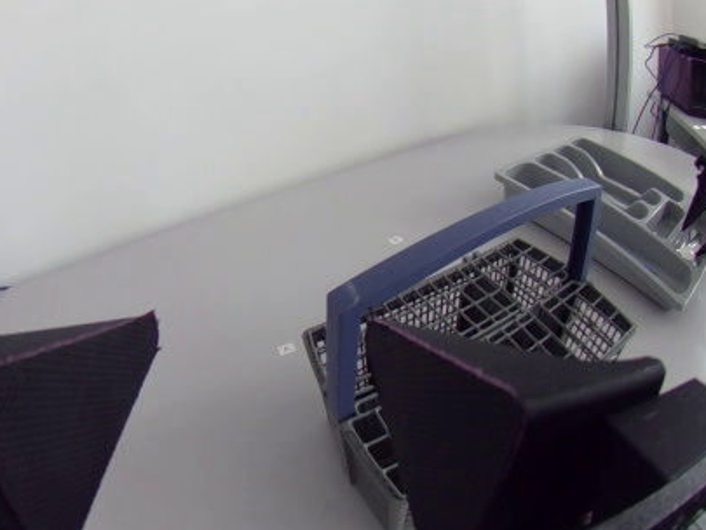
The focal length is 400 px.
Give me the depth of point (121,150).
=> 570 mm.
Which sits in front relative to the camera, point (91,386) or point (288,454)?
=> Point (91,386).
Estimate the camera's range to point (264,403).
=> 374 mm.
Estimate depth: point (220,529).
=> 266 mm.
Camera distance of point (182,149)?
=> 623 mm.
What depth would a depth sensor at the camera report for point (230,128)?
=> 646 mm.
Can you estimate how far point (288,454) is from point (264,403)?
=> 66 mm.
